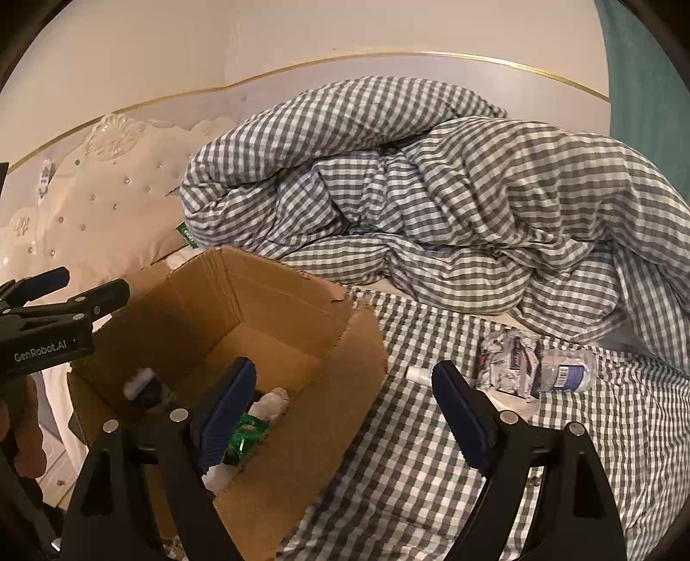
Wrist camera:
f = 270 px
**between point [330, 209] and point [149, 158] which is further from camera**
Point [149, 158]

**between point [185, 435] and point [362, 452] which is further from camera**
Point [362, 452]

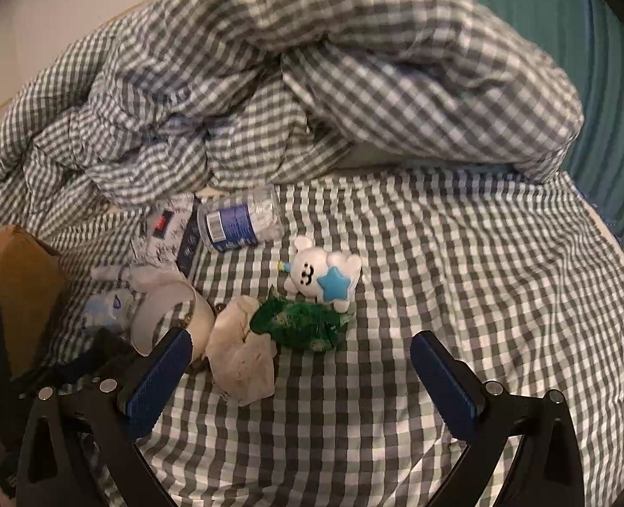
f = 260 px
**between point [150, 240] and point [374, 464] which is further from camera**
Point [150, 240]

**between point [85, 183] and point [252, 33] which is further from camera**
Point [85, 183]

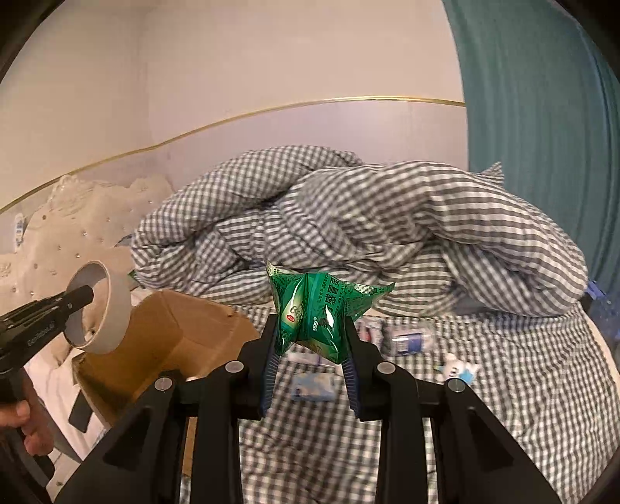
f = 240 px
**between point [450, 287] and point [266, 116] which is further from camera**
Point [266, 116]

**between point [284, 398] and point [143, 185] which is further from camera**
Point [143, 185]

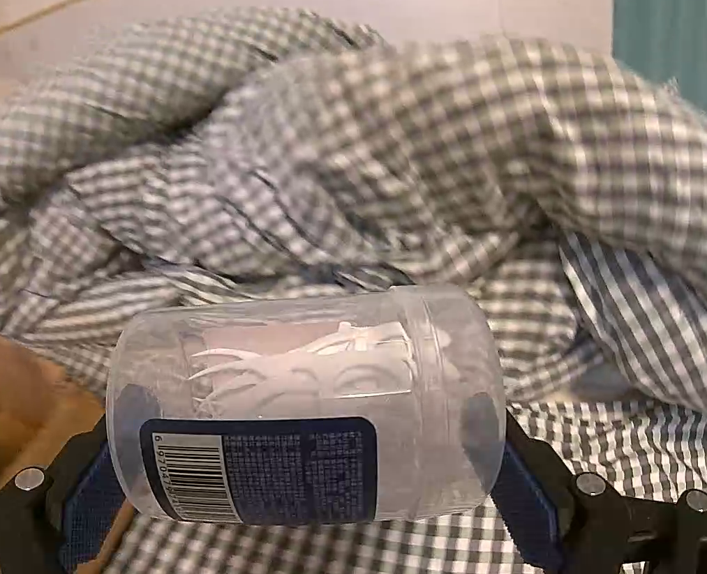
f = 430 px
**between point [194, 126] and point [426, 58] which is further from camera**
Point [194, 126]

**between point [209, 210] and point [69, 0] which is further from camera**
Point [69, 0]

